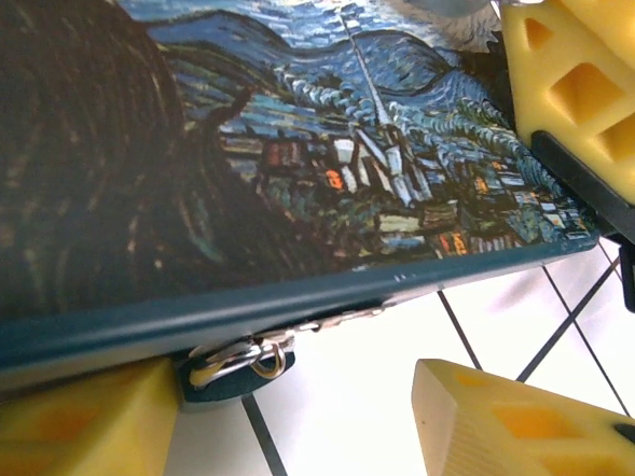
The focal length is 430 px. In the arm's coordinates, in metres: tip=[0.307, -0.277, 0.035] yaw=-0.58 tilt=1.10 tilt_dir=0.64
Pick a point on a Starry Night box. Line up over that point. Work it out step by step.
Starry Night box: at (199, 153)
Going straight down, the gripper lands at: (265, 386)
Offset right in the picture ≈ -0.043 m
Offset up in the picture ≈ 0.014 m
Picture right, in the arm's axes = (cos(yaw), sin(yaw)) = (cos(-0.58), sin(-0.58)) = (0.836, -0.548)
Picture up, in the arm's axes = (-sin(yaw), cos(yaw)) = (0.548, 0.836)
Move = offset right × picture right + offset up × picture up = -0.043 × (0.836, -0.548) + 0.014 × (0.548, 0.836) = (-0.028, 0.035) m
Goal = tip + move = (0.307, -0.277) + (-0.028, 0.035) = (0.279, -0.242) m
Distance to move = √((-0.028)² + 0.035²) = 0.045 m
Lined up already (within 0.02 m)? 0.045 ≥ 0.02, so no
